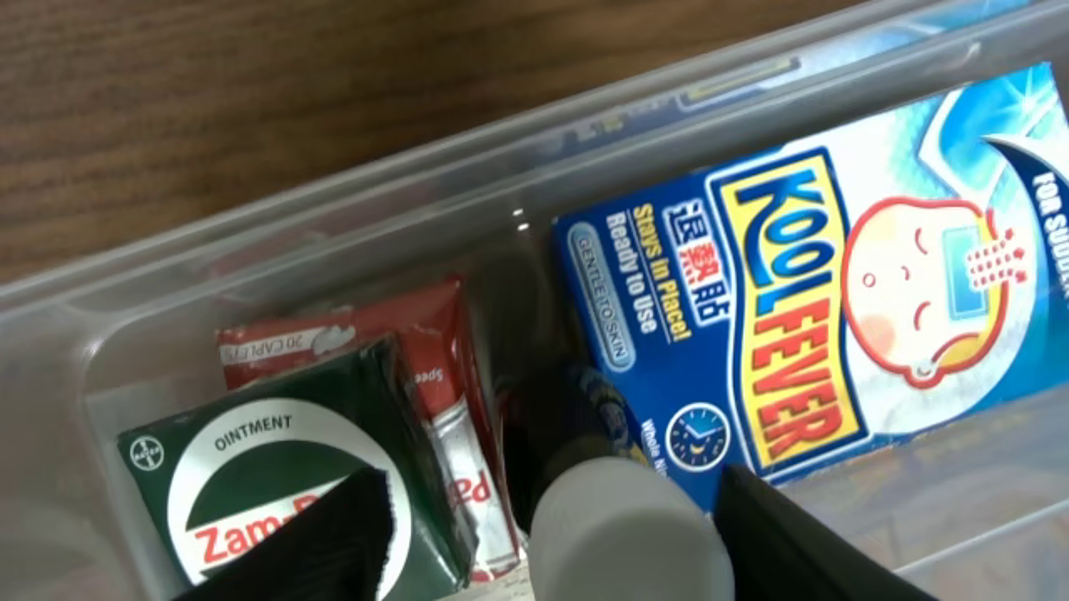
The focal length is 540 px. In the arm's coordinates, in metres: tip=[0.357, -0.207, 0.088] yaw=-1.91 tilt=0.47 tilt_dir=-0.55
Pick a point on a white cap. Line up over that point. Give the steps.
White cap: at (625, 540)
Spot straight below the gripper: (533, 493)
Gap right in the picture ≈ 0.009 m
Gap up in the picture ≈ 0.003 m
Picture right, in the arm's axes = (cos(yaw), sin(yaw)) = (cos(-1.91), sin(-1.91)) = (-0.333, -0.943)
Picture up, in the arm's axes = (-sin(yaw), cos(yaw)) = (0.943, -0.333)
Move = gap right * picture right + gap up * picture up = 0.009 * (-0.333, -0.943) + 0.003 * (0.943, -0.333) = (0.000, -0.009) m
Target = tip + move = (0.357, -0.207) + (0.000, -0.009) = (0.357, -0.216) m
Distance to move = sqrt(0.000^2 + (-0.009)^2) = 0.009 m
Lined up already (within 0.02 m)? 0.009 < 0.02, so yes
